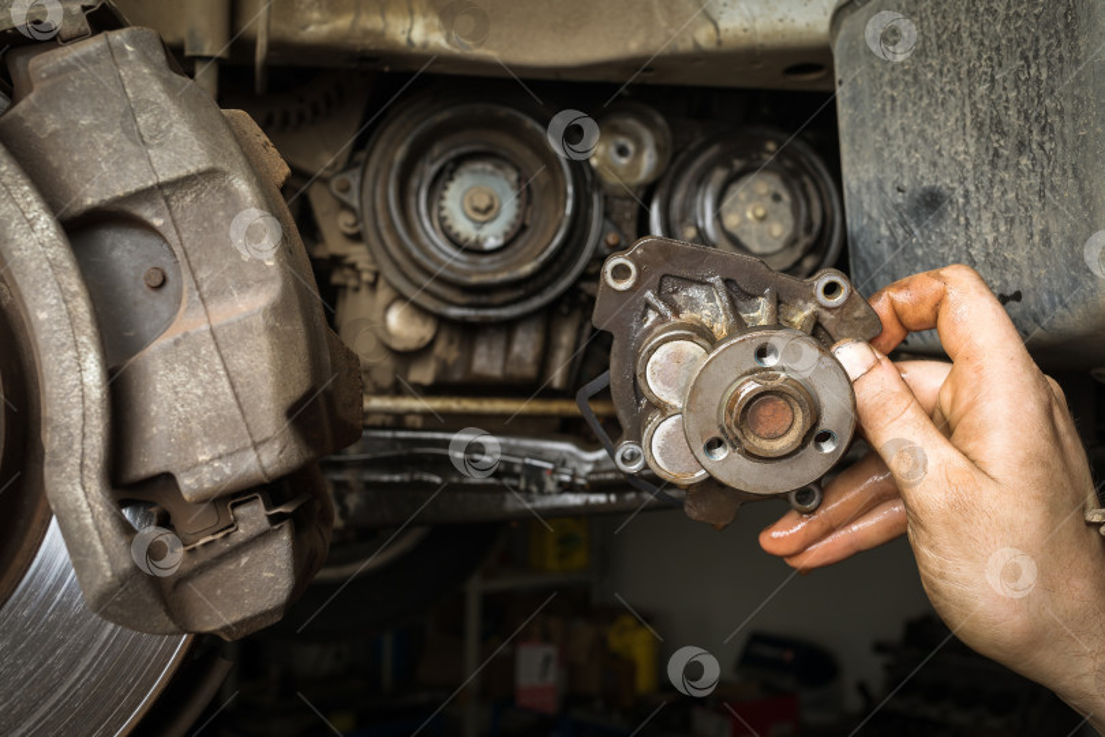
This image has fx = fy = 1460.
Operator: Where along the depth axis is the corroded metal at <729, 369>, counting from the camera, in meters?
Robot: 0.551 meters
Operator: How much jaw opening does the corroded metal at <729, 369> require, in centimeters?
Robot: 12.0 centimeters
